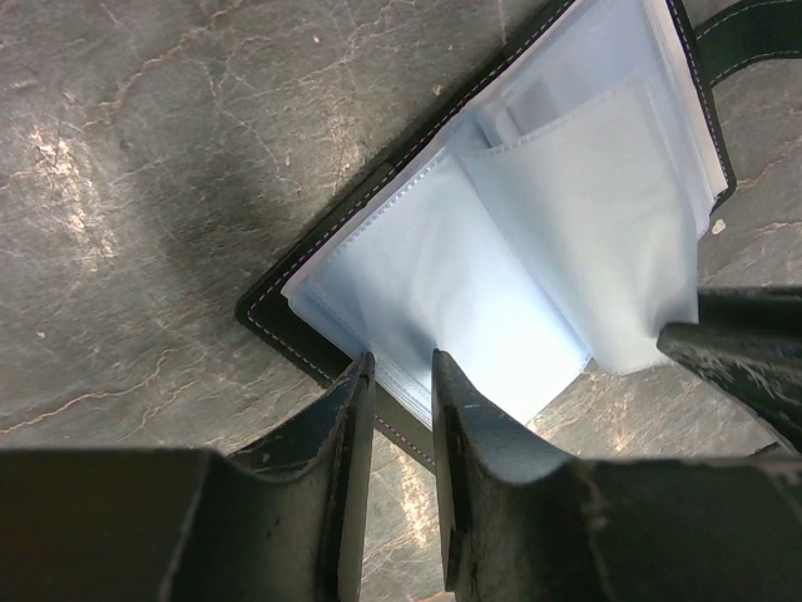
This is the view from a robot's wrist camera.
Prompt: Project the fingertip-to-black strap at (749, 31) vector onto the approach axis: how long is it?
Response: 85 millimetres more.

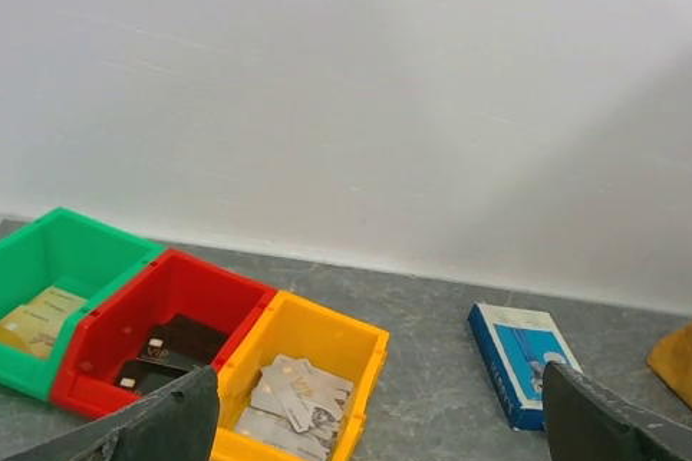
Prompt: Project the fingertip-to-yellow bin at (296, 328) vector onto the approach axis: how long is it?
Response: 274 millimetres more.

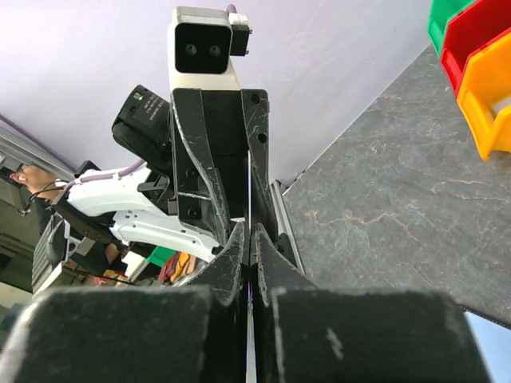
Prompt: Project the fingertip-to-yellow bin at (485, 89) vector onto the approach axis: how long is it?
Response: 279 millimetres more.

